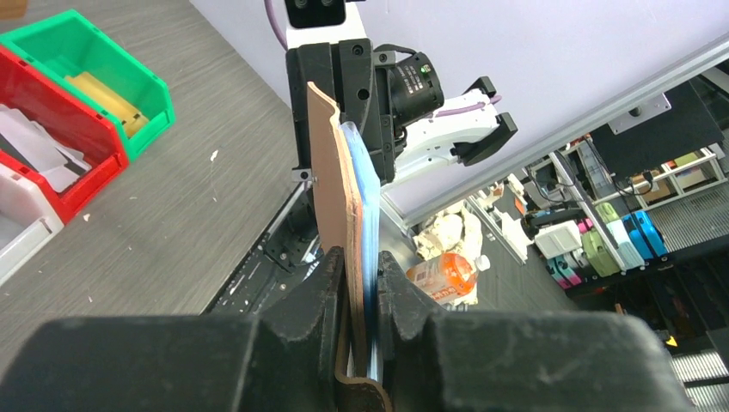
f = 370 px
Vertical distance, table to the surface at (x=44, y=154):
1.9 cm.
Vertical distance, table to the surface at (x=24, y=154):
2.0 cm.
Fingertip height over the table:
41.9 cm.
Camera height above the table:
51.5 cm.
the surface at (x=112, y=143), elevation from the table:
6.1 cm.
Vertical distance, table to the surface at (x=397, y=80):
39.5 cm.
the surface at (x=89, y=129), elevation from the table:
5.9 cm.
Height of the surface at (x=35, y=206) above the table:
6.3 cm.
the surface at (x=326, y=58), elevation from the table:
40.3 cm.
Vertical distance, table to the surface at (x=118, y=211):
0.0 cm.
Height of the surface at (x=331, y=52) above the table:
40.5 cm.
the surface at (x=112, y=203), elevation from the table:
0.0 cm.
